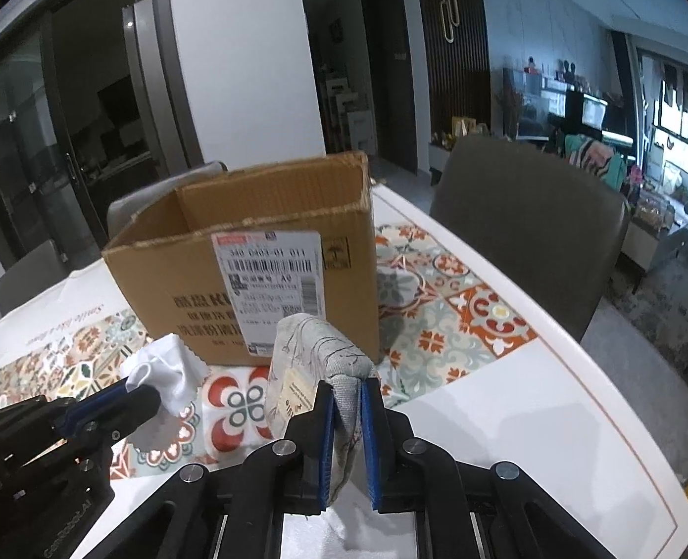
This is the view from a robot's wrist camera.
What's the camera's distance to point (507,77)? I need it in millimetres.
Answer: Somewhere near 2042 mm.
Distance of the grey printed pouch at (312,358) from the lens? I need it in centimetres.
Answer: Depth: 13 cm.
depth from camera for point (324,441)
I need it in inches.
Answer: The camera is 3 in from point (324,441).
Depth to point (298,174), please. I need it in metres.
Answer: About 0.30 m from the camera.
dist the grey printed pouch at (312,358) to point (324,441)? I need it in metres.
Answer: It's about 0.05 m.
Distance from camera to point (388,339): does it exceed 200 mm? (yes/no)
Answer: Yes.
